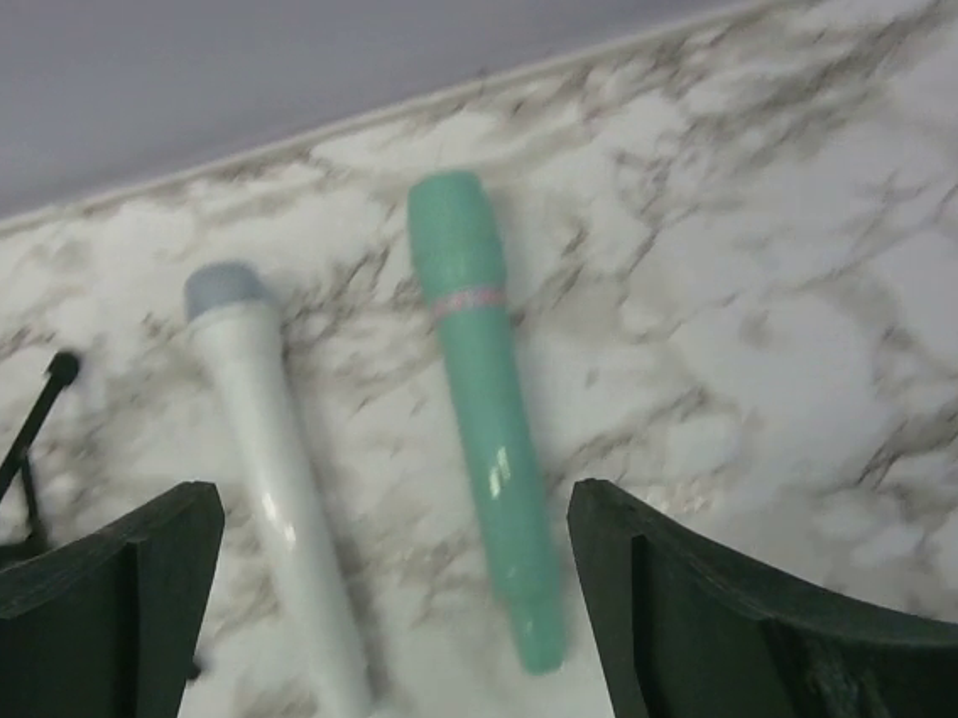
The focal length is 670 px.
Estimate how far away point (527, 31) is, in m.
0.34
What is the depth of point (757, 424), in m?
0.30
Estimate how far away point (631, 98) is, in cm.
34.2
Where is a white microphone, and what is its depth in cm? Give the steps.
Position in the image: (235, 321)
Opposite edges: (219, 265), (332, 715)
Apparent size = √((332 - 219)² + (715 - 265)²) = 464 px
True size ≈ 23.2 cm
Distance = focal length · true size / apparent size = 670 · 23.2 / 464 = 33.5 cm
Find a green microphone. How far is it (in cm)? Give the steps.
Position in the image: (457, 249)
Opposite edges: (437, 174), (558, 666)
Apparent size = √((558 - 437)² + (666 - 174)²) = 507 px
True size ≈ 23.3 cm
Distance = focal length · true size / apparent size = 670 · 23.3 / 507 = 30.8 cm
